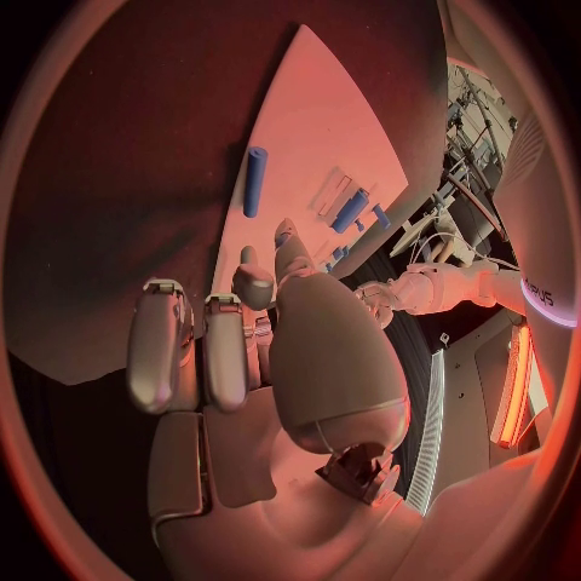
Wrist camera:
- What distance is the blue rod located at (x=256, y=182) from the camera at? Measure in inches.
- The blue rod located at (x=256, y=182) sits 4.3 inches from the camera.
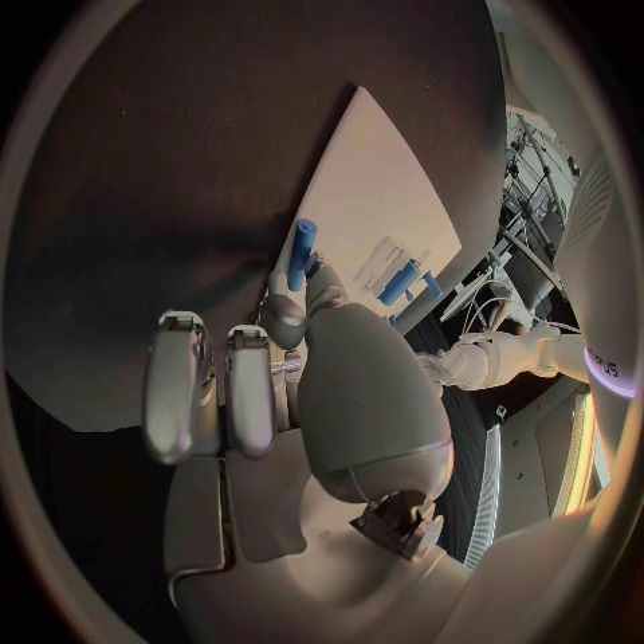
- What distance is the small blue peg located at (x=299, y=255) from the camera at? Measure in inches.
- The small blue peg located at (x=299, y=255) sits 4.8 inches from the camera.
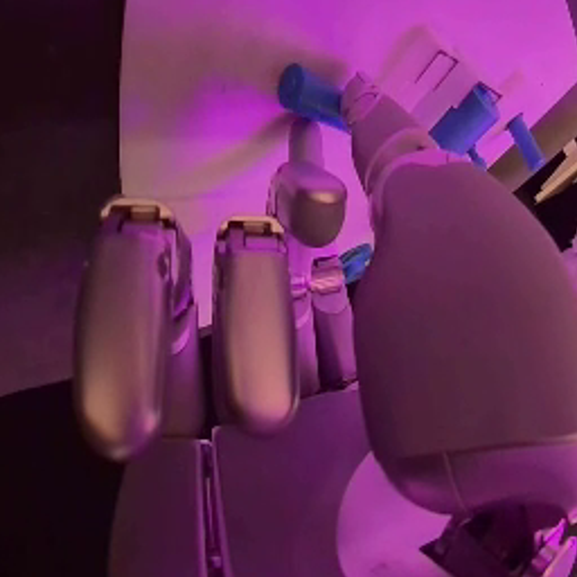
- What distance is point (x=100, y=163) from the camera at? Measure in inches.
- Point (x=100, y=163) sits 4.2 inches from the camera.
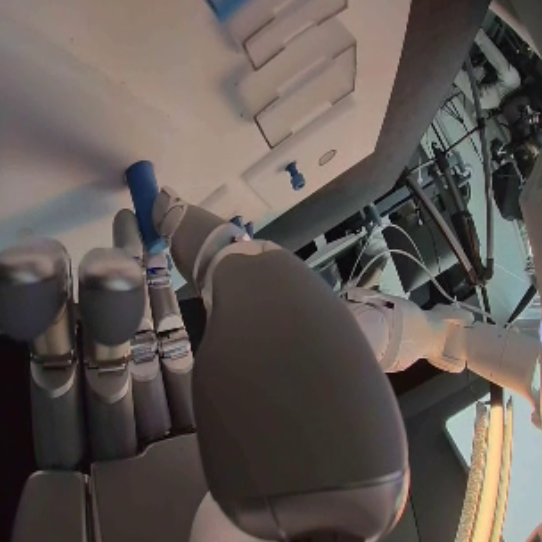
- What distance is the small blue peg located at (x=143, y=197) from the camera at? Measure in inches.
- The small blue peg located at (x=143, y=197) sits 4.3 inches from the camera.
